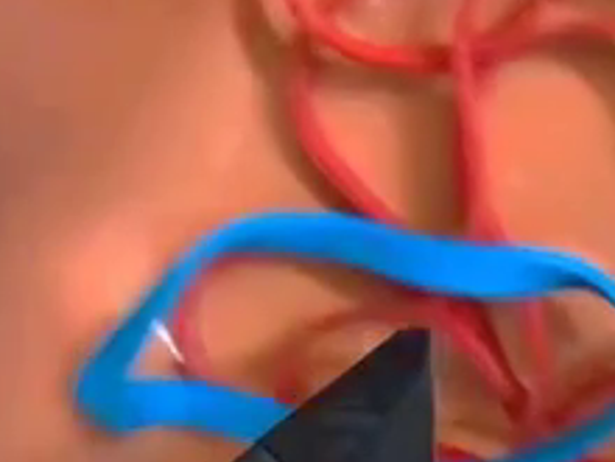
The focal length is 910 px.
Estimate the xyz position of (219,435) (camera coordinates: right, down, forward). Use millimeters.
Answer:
(-12, 29, 134)

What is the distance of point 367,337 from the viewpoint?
0.408ft

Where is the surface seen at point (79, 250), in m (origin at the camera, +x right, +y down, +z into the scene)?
(-0.028, 0.002, 0.124)

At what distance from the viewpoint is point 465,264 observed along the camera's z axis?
11.3 centimetres

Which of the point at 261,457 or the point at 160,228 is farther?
the point at 160,228

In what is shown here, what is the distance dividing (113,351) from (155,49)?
0.047 meters

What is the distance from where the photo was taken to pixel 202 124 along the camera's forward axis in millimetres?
115

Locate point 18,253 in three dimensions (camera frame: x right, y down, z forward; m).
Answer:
(-0.038, 0.003, 0.135)

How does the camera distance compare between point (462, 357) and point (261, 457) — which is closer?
point (261, 457)

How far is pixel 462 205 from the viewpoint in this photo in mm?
113

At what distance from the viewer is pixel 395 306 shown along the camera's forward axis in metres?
0.121

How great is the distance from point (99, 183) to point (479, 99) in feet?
0.155

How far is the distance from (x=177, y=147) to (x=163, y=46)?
0.015 meters

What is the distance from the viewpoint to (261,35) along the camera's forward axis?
0.109 m

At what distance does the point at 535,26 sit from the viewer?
101 millimetres

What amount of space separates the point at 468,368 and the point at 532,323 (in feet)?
0.038

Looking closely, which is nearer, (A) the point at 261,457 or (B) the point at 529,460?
(A) the point at 261,457

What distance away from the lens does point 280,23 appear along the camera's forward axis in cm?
10.8

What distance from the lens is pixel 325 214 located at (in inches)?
4.67

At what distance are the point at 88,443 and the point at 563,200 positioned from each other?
0.249 ft

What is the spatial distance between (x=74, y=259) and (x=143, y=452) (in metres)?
0.031
